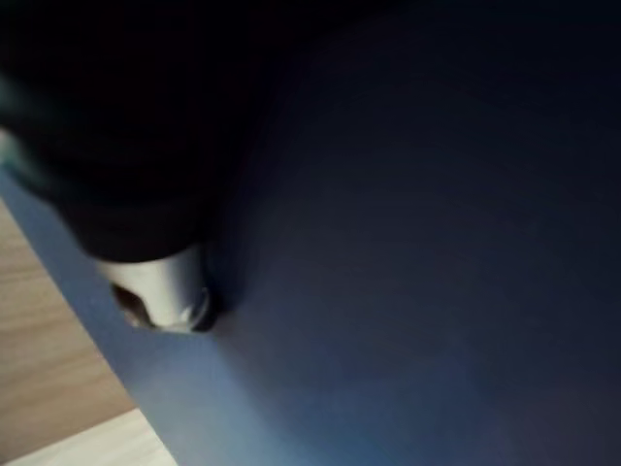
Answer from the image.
Say the depth of the spot at (226,444). [centimetres] Number only. -> 12.3
Based on this photo, what's the distance between the spot at (518,259) and the spot at (408,445)? [centimetres] Number only. -> 5.8
Can you measure the spot at (507,407) to the spot at (93,228)? [centimetres] Number only. -> 9.4
What distance separates the spot at (408,445) from the camera? [centimetres] Number only. -> 7.9
